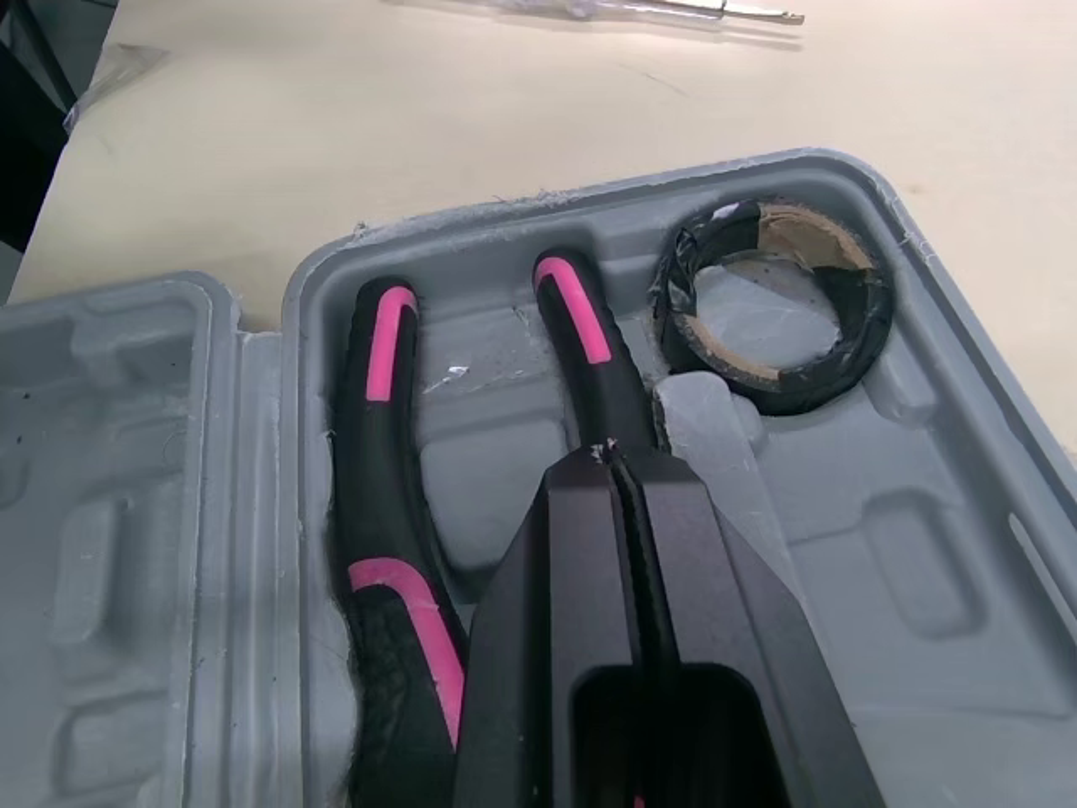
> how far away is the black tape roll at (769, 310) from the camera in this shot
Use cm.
13.0
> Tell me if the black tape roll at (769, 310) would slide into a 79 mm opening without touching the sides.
yes
